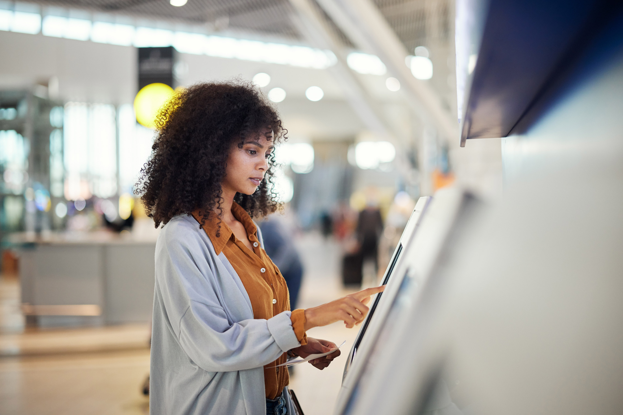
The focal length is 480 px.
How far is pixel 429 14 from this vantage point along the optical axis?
1289cm

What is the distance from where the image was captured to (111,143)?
47.2ft

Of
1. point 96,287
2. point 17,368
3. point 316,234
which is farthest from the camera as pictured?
point 316,234

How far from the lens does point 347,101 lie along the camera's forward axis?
1719 centimetres

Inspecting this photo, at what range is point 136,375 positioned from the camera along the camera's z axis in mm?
4312

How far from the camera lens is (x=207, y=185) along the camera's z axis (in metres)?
1.37

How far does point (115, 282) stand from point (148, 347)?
1678 millimetres

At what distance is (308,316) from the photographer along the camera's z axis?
1099 millimetres

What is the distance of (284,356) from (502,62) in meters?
1.08

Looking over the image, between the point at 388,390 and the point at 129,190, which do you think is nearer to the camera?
the point at 388,390

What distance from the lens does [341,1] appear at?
606 cm

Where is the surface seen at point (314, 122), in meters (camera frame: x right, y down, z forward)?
(0.12, -3.01, 16.98)

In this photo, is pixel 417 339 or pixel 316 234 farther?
pixel 316 234

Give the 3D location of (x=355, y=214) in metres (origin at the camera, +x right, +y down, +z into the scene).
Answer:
(1.37, 0.21, 15.12)

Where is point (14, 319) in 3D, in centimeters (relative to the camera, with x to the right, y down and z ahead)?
(-413, 156, 666)

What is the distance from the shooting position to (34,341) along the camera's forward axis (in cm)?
547

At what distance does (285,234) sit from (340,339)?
62.6 inches

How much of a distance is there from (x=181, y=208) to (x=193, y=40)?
13.1 metres

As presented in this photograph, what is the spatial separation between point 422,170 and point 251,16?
629cm

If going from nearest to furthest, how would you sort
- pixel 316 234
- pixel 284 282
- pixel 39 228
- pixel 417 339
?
pixel 417 339, pixel 284 282, pixel 39 228, pixel 316 234

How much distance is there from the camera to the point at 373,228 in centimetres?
916

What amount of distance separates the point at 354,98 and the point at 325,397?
35.4 feet

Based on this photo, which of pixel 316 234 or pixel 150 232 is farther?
pixel 316 234
